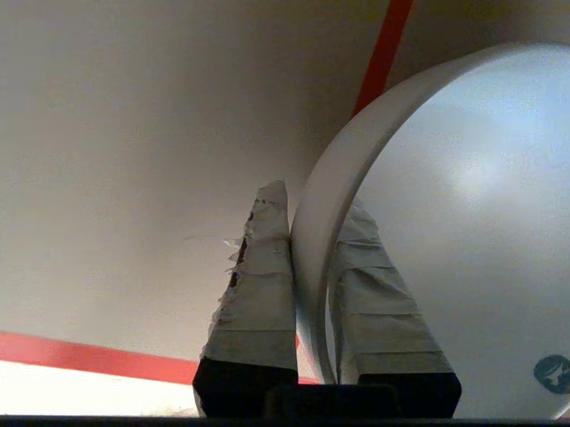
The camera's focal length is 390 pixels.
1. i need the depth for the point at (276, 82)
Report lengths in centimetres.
12.6
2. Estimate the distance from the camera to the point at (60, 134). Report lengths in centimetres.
10.6
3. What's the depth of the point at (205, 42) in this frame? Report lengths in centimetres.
11.6
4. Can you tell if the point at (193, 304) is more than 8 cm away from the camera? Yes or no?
yes
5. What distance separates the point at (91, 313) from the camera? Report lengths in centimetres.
11.8
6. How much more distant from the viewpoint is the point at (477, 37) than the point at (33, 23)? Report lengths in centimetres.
5.7
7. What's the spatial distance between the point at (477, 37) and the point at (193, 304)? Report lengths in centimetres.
15.2
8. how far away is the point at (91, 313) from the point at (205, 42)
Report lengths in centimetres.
9.1
